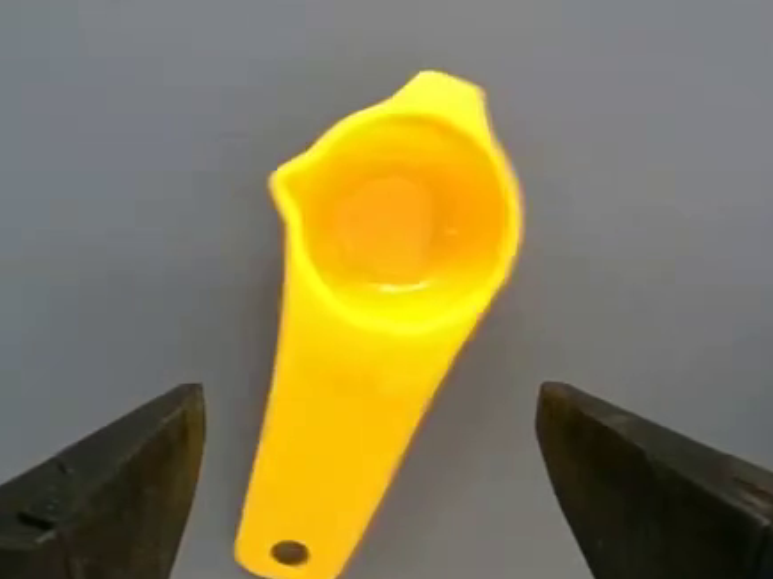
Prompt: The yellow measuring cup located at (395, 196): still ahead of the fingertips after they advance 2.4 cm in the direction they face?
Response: yes

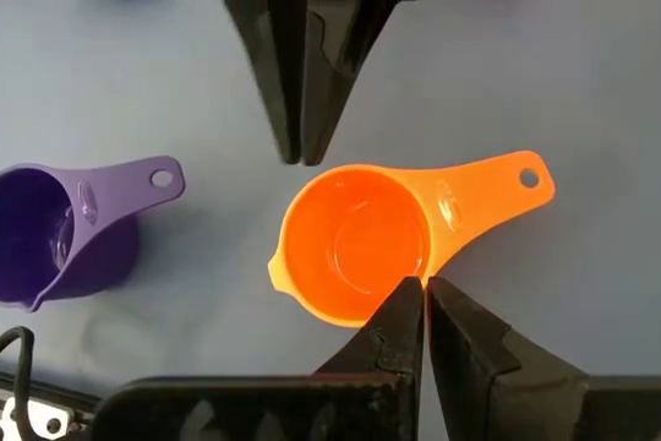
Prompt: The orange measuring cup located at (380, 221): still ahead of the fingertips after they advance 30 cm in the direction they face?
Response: no

